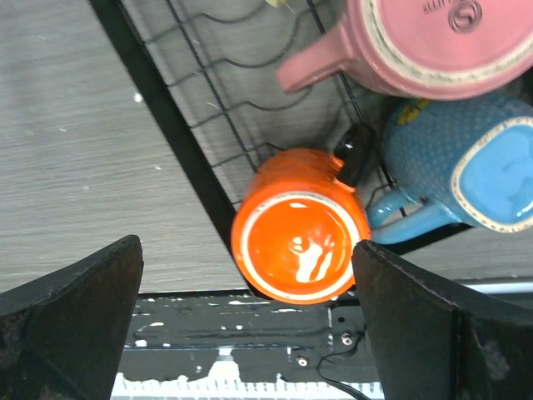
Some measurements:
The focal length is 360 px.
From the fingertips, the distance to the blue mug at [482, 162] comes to 0.116 meters.
